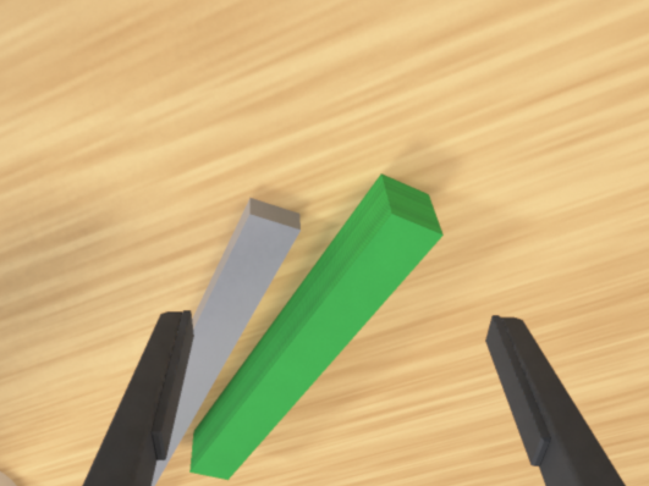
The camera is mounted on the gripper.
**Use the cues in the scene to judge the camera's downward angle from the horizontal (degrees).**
49

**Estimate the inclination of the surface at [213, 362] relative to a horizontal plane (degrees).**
0

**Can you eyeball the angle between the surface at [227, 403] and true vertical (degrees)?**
0

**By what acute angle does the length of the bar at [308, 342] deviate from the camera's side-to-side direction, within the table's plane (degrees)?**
61

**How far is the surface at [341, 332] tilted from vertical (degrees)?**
90

